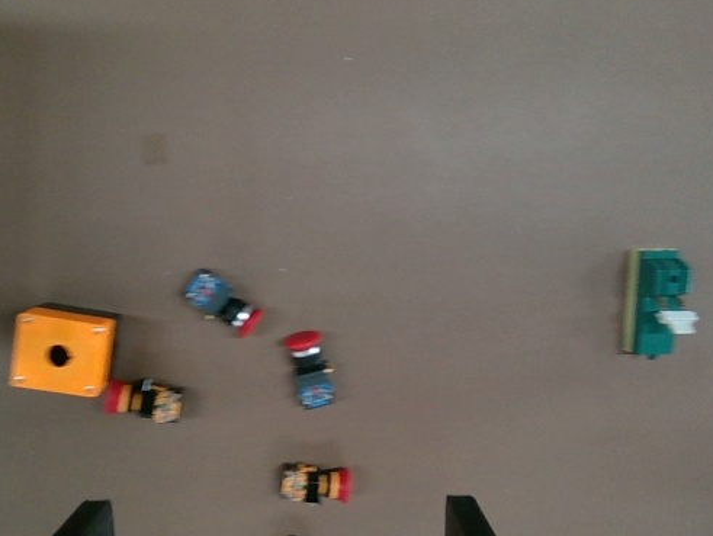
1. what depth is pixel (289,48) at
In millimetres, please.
around 568 millimetres
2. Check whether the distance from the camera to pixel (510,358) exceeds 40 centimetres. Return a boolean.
true
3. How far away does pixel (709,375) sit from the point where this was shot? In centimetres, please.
around 69.9 centimetres
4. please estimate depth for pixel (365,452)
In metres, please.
around 0.632 metres
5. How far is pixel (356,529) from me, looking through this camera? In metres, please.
around 0.641 metres
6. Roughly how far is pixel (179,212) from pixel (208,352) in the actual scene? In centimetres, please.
around 14.9 centimetres
